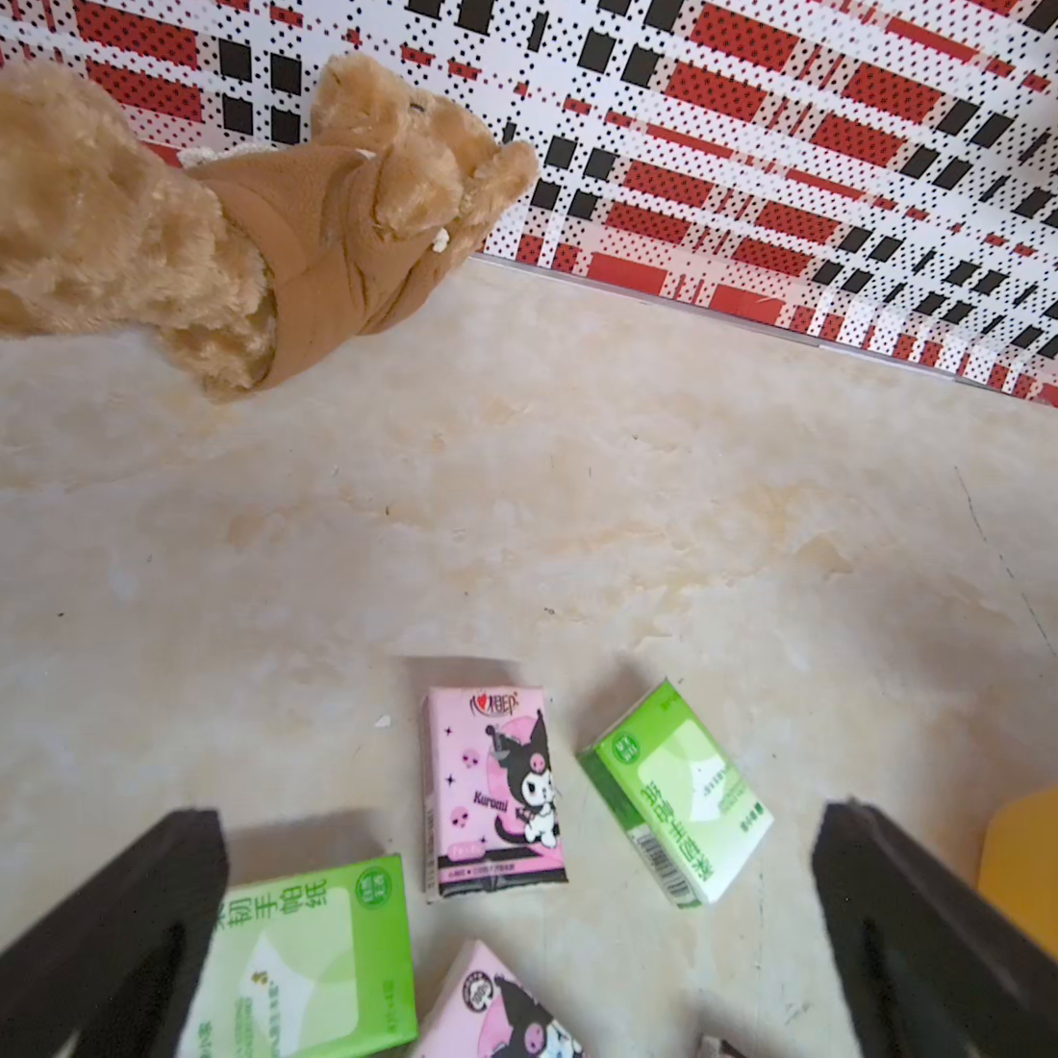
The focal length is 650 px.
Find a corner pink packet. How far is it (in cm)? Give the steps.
Location: (491, 799)
Edges: (426, 795), (554, 779)
Size in the image = sqrt((554 - 426)**2 + (795 - 779)**2) = 129 px
Real size ~ 5.3 cm
Depth = focal length * real size / size in the image = 650 * 5.3 / 129 = 26.7 cm
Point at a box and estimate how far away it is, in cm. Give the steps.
Location: (691, 811)
Edges: (629, 836), (730, 761)
Size in the image = sqrt((730 - 629)**2 + (836 - 761)**2) = 126 px
Real size ~ 5.5 cm
Depth = focal length * real size / size in the image = 650 * 5.5 / 126 = 28.4 cm
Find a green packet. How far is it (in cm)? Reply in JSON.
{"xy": [306, 979], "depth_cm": 21.2}
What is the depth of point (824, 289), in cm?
57.1
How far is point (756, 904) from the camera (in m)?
0.293
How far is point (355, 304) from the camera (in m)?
0.339
